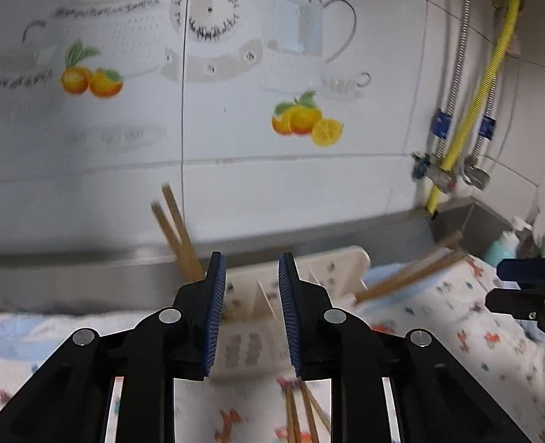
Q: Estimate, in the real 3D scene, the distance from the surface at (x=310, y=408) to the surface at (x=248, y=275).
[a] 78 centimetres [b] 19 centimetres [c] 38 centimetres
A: [b] 19 centimetres
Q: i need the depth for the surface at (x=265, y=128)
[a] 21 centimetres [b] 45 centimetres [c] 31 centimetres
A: [c] 31 centimetres
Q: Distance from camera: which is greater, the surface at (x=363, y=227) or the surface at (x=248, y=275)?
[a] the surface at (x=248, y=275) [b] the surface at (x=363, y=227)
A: [b] the surface at (x=363, y=227)
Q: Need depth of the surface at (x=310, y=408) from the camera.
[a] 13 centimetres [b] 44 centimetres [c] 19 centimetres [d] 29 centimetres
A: [d] 29 centimetres
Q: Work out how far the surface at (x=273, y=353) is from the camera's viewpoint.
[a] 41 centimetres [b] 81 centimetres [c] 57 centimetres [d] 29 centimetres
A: [d] 29 centimetres
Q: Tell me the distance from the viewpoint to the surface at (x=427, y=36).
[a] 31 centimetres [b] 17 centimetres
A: [a] 31 centimetres
